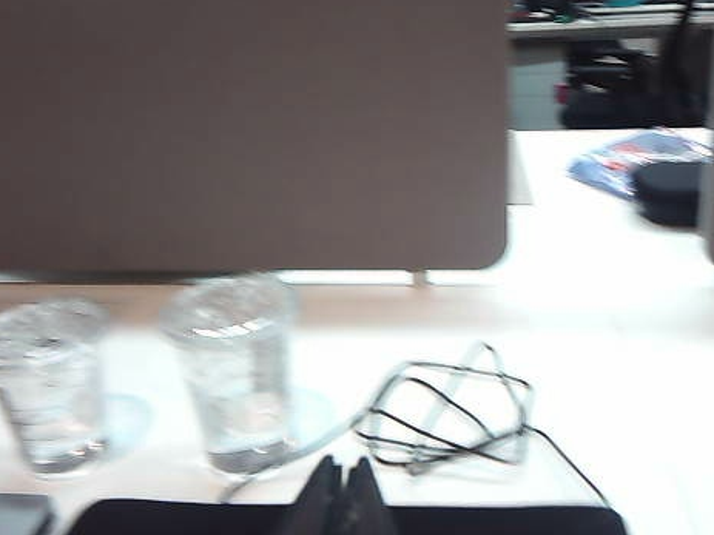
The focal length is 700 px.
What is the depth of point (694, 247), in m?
0.871
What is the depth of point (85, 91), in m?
0.728
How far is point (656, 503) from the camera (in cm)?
47.0
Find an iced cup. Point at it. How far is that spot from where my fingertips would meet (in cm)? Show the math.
Where the fingertips would meet: pixel (348, 486), depth: about 9.6 cm
Iced cup: pixel (233, 372), depth: about 47.3 cm
Forward = object depth - fingertip depth = 47.3 - 9.6 = 37.7 cm
Right of the fingertips: about -11.3 cm
Down from the fingertips: about 7.0 cm
Distance = sqrt(forward^2 + right^2 + down^2) = sqrt(37.7^2 + (-11.3)^2 + 7.0^2) = 40.0 cm
